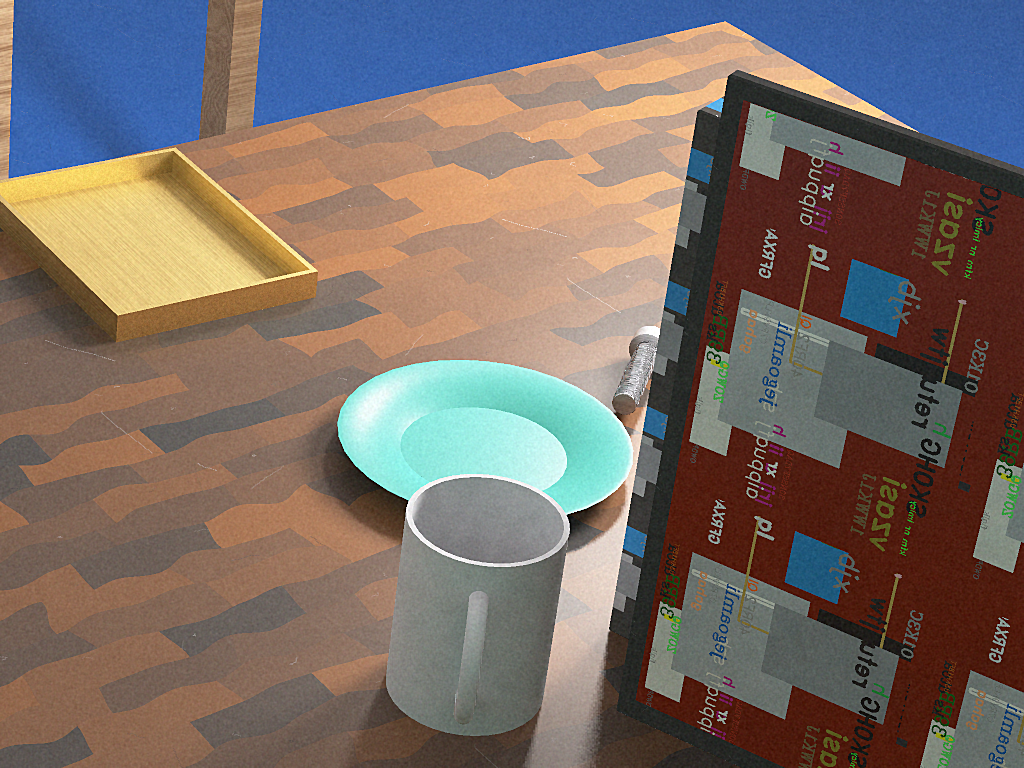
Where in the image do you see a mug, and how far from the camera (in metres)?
[475,610], 1.364 metres

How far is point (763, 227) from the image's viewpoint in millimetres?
1175

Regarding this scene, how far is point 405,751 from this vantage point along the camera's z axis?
4.623ft

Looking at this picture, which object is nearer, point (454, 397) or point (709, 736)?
point (709, 736)

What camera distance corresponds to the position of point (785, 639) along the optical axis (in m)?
1.256

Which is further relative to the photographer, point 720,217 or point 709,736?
point 709,736

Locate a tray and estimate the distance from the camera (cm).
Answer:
(150, 244), 182.6 cm

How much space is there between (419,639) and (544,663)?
0.070 metres

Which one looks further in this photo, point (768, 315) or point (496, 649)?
point (496, 649)

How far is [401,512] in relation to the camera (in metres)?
1.596

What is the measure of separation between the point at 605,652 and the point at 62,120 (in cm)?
252.7

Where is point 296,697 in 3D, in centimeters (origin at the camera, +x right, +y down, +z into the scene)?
(-11.2, 16.3, 143.6)

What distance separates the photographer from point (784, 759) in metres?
1.284

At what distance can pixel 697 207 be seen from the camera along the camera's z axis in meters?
1.380

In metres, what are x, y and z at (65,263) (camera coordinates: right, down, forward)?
(-0.284, -0.077, 1.757)

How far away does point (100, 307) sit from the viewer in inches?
68.00

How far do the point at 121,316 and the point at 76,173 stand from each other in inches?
7.72

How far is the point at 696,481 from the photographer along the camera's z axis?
4.089ft

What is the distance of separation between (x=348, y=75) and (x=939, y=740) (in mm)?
2986
